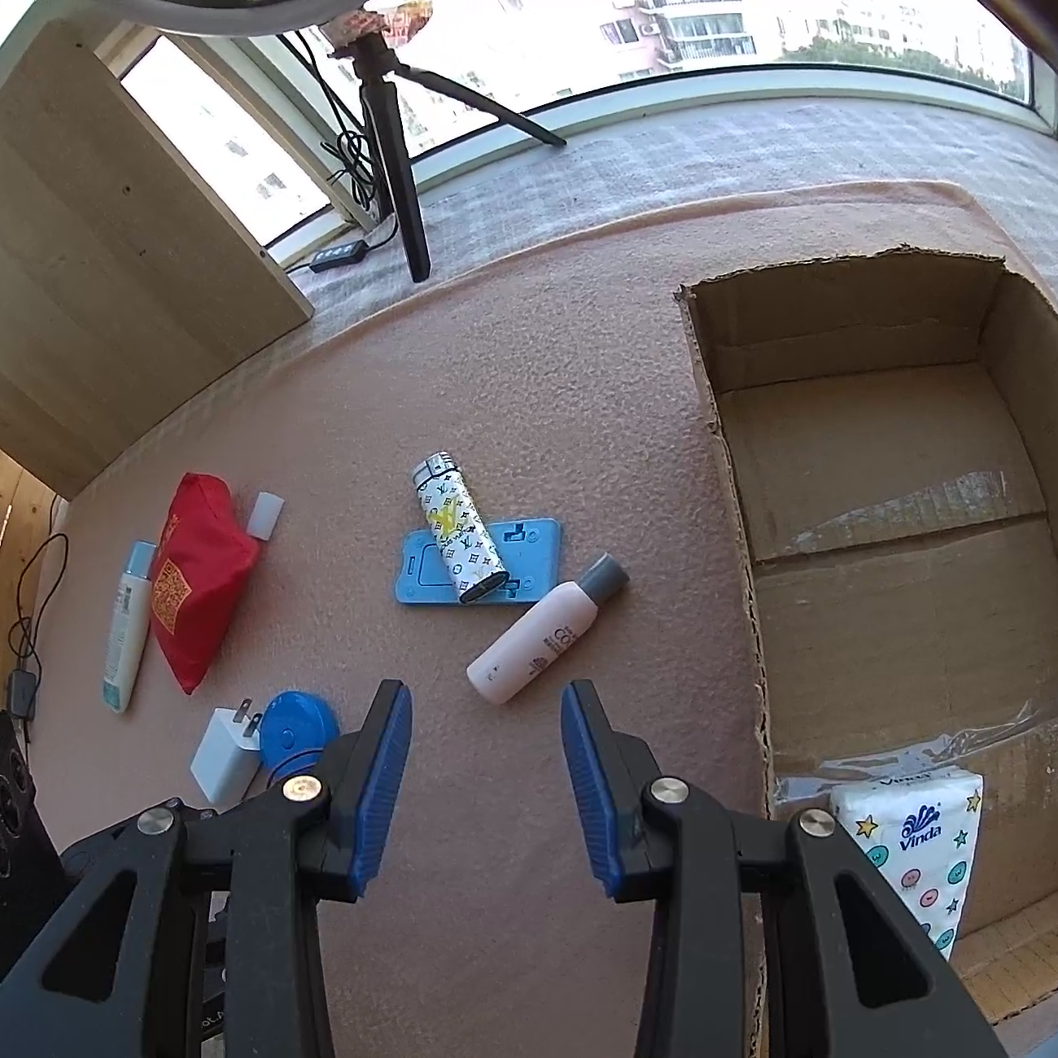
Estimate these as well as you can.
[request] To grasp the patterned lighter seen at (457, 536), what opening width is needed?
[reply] 2.2 centimeters
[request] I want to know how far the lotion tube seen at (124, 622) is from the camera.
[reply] 32.4 centimeters, roughly.
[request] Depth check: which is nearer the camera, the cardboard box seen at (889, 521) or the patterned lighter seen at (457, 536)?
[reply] The closer one is the cardboard box.
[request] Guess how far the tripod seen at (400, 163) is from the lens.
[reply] The depth is 26.2 centimeters.
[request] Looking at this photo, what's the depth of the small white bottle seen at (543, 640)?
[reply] 18.4 centimeters.
